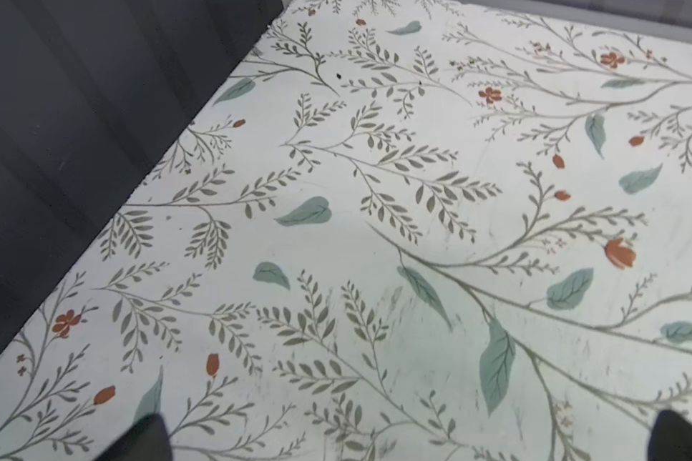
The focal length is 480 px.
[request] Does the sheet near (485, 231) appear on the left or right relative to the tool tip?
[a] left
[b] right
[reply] b
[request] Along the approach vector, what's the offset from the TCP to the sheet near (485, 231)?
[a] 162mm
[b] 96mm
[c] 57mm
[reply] a
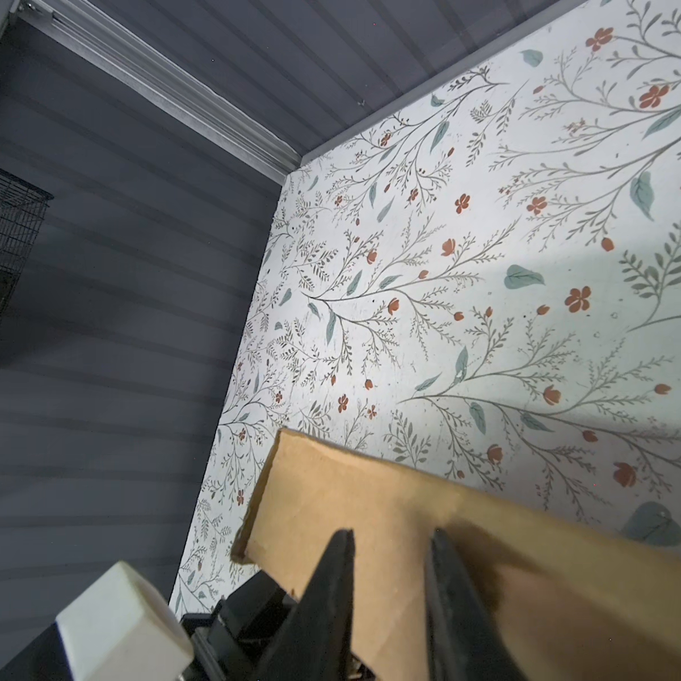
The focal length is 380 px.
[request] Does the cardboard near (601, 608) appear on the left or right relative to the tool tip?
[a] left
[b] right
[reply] b
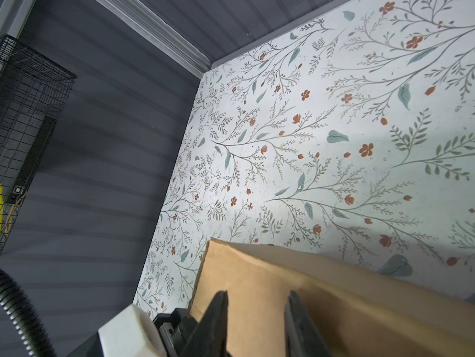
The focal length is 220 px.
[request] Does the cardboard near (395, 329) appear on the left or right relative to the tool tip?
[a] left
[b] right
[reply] b
